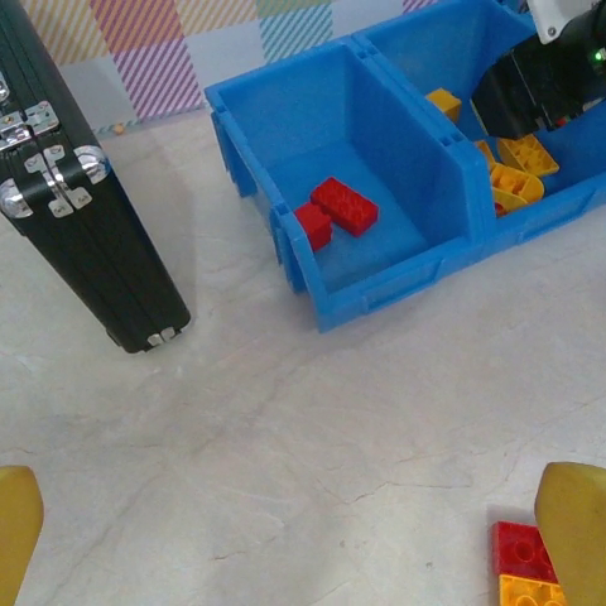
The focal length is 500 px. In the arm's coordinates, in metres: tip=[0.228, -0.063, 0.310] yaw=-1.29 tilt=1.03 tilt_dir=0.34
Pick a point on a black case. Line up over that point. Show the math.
Black case: pixel (58, 190)
Spot straight below the gripper: (326, 588)
Offset right in the image ≈ -0.133 m
Offset up in the image ≈ 0.182 m
Image right, in the arm's axes = (cos(yaw), sin(yaw)) = (cos(-1.29), sin(-1.29)) = (0.277, -0.961)
Image up, in the arm's axes = (-sin(yaw), cos(yaw)) = (0.961, 0.277)
Move = offset right * image right + offset up * image up = -0.133 * (0.277, -0.961) + 0.182 * (0.961, 0.277) = (0.138, 0.178) m
New position = tip + move = (0.228, -0.063) + (0.138, 0.178) = (0.366, 0.115) m
Length of the move = sqrt(0.138^2 + 0.178^2) = 0.225 m
Lined up before the move (within 0.02 m)? 0.225 >= 0.02, so no
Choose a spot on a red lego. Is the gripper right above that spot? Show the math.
Red lego: pixel (354, 213)
Spot straight below the gripper: (326, 588)
Offset right in the image ≈ 0.044 m
Offset up in the image ≈ 0.311 m
Image right, in the arm's axes = (cos(yaw), sin(yaw)) = (cos(-1.29), sin(-1.29)) = (0.277, -0.961)
Image up, in the arm's axes = (-sin(yaw), cos(yaw)) = (0.961, 0.277)
Move = offset right * image right + offset up * image up = 0.044 * (0.277, -0.961) + 0.311 * (0.961, 0.277) = (0.311, 0.044) m
New position = tip + move = (0.228, -0.063) + (0.311, 0.044) = (0.539, -0.019) m
Length of the move = sqrt(0.311^2 + 0.044^2) = 0.314 m
Lined up (within 0.02 m)? 0.314 >= 0.02, so no
